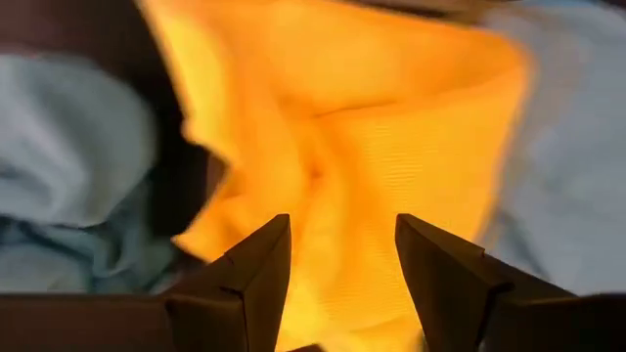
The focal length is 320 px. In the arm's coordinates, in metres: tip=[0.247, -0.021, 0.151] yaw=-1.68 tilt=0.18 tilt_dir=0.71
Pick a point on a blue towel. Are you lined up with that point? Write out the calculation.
Blue towel: pixel (79, 244)
Spot straight below the gripper: (350, 191)
Offset right in the image: about -0.204 m
Offset up in the image: about -0.059 m
Image right, in the arm's axes = (cos(yaw), sin(yaw)) = (cos(-1.68), sin(-1.68)) = (-0.109, -0.994)
Image up, in the arm's axes = (-sin(yaw), cos(yaw)) = (0.994, -0.109)
Move = offset right * image right + offset up * image up = -0.204 * (-0.109, -0.994) + (-0.059) * (0.994, -0.109) = (-0.036, 0.209) m
Goal = tip + move = (0.247, -0.021) + (-0.036, 0.209) = (0.211, 0.188) m
Distance to move = sqrt((-0.036)^2 + 0.209^2) = 0.212 m
Lined up (within 0.02 m)? 0.212 >= 0.02, so no
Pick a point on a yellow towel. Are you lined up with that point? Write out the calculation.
Yellow towel: pixel (350, 101)
Spot straight below the gripper: (350, 191)
Offset right in the image: about -0.001 m
Offset up in the image: about 0.045 m
Image right, in the arm's axes = (cos(yaw), sin(yaw)) = (cos(-1.68), sin(-1.68)) = (-0.109, -0.994)
Image up, in the arm's axes = (-sin(yaw), cos(yaw)) = (0.994, -0.109)
Move = offset right * image right + offset up * image up = -0.001 * (-0.109, -0.994) + 0.045 * (0.994, -0.109) = (0.045, -0.004) m
Goal = tip + move = (0.247, -0.021) + (0.045, -0.004) = (0.292, -0.025) m
Distance to move = sqrt(0.045^2 + (-0.004)^2) = 0.045 m
Lined up (within 0.02 m)? 0.045 >= 0.02, so no
